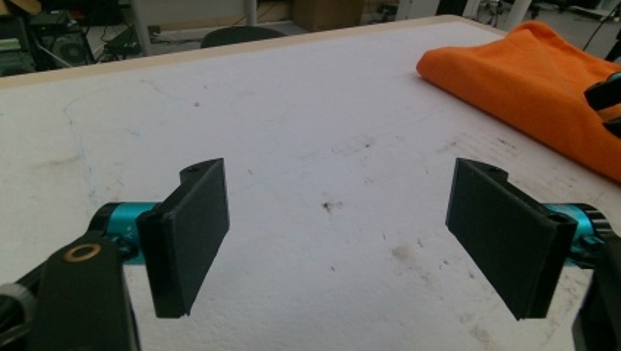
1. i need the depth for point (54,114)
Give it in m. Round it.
0.25 m
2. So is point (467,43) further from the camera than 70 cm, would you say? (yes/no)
No
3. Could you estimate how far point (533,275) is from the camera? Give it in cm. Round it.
7 cm
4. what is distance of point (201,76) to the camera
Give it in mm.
316 mm
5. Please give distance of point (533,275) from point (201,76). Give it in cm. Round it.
32 cm
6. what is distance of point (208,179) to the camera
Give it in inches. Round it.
3 in
